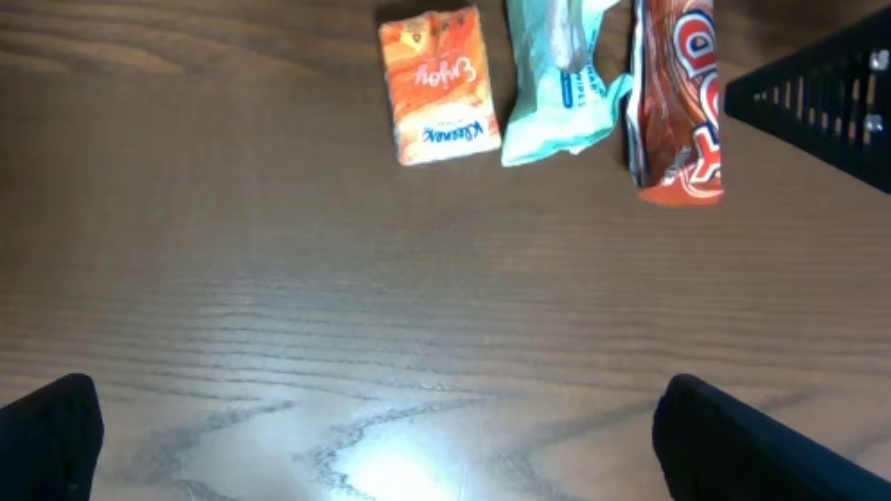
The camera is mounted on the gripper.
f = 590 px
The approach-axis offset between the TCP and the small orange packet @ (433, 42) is 23.0 centimeters.
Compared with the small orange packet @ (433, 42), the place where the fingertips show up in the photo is lower.
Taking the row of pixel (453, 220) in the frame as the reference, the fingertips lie below it.
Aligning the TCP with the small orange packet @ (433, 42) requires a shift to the right.
